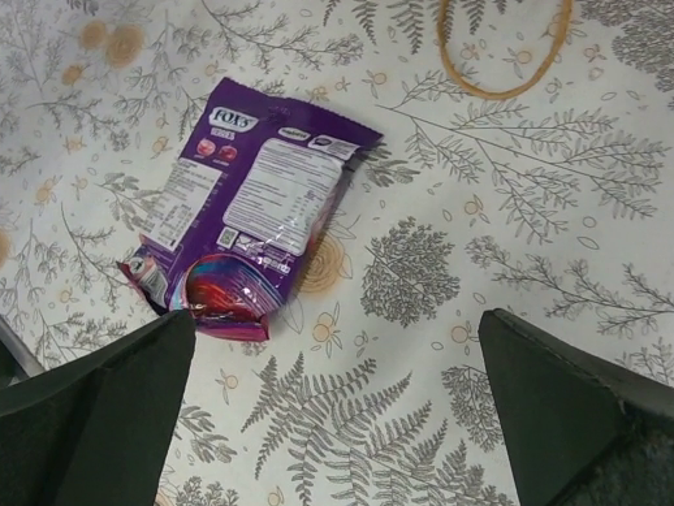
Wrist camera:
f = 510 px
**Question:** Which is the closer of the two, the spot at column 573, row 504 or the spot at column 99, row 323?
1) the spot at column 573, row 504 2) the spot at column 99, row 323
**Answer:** 1)

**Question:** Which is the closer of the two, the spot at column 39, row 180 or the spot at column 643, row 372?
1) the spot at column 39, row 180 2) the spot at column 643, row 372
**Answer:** 2)

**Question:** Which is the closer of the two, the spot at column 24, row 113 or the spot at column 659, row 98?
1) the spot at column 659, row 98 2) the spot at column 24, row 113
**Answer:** 1)

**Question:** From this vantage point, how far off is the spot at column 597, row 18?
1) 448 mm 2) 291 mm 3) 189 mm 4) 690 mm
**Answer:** 2)

